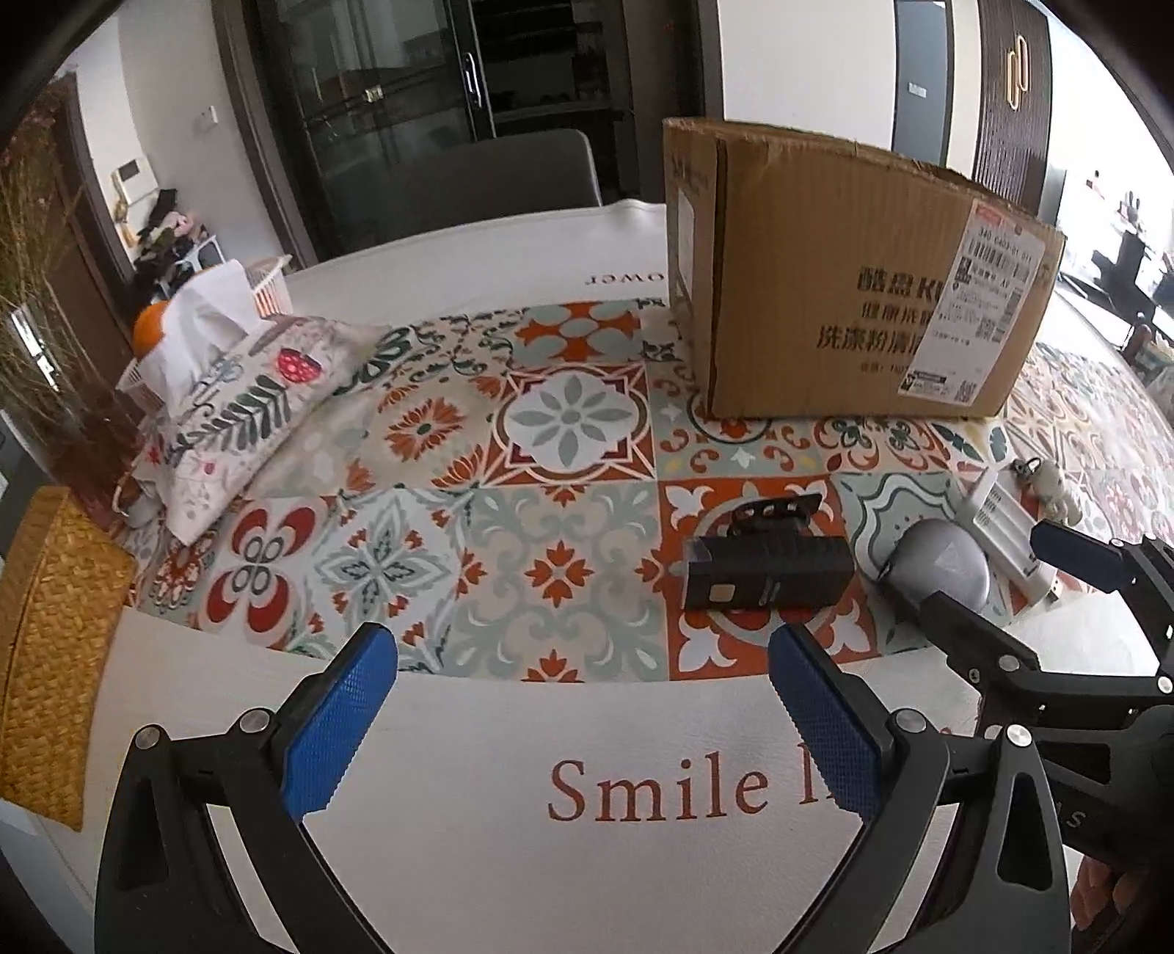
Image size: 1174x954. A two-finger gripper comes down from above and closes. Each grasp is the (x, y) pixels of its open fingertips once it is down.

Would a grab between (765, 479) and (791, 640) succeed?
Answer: Yes

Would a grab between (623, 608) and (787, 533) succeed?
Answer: No

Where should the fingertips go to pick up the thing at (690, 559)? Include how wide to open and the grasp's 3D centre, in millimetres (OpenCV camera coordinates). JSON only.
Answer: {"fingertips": [[748, 488], [766, 632]], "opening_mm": 73, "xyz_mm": [78, 24, 187]}

